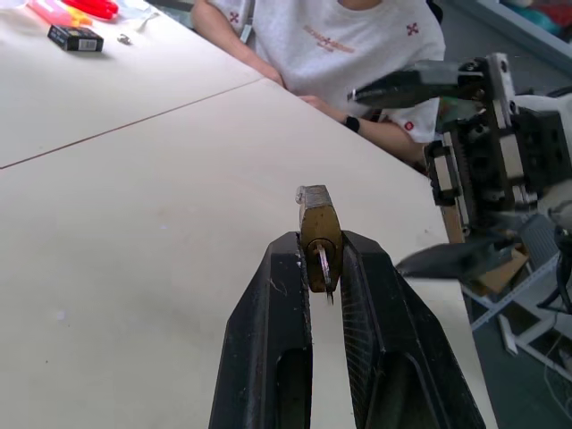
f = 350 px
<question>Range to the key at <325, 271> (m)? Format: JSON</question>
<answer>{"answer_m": 0.090}</answer>
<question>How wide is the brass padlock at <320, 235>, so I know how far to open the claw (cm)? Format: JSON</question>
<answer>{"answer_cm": 1.1}</answer>
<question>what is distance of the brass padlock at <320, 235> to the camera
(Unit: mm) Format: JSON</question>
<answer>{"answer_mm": 95}</answer>
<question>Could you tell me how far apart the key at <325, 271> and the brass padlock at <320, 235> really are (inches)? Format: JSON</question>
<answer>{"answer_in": 0.4}</answer>
